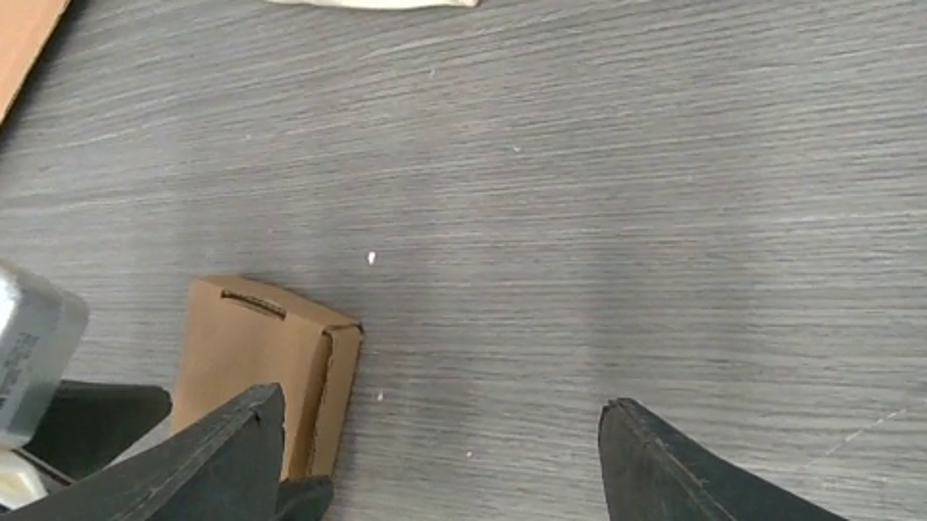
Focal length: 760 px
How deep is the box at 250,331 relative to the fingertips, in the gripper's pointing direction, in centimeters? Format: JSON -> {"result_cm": 12.9}
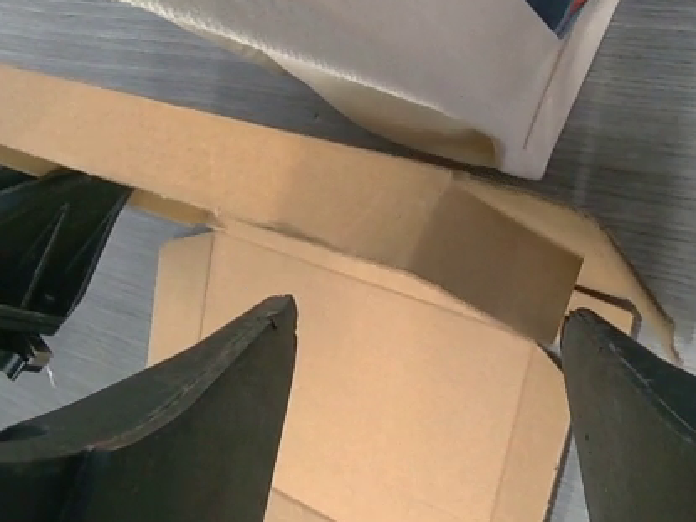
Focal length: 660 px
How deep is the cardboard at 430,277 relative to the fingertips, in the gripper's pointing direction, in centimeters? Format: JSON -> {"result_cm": 2.0}
